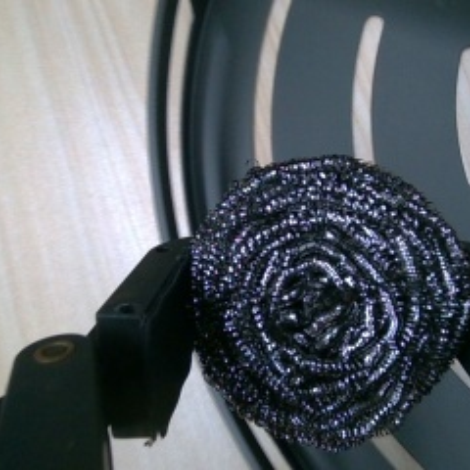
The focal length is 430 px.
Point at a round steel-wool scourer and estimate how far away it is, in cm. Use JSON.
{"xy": [333, 269], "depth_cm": 6.7}
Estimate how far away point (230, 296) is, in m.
0.07
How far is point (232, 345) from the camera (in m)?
0.07
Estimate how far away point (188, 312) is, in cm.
8.1
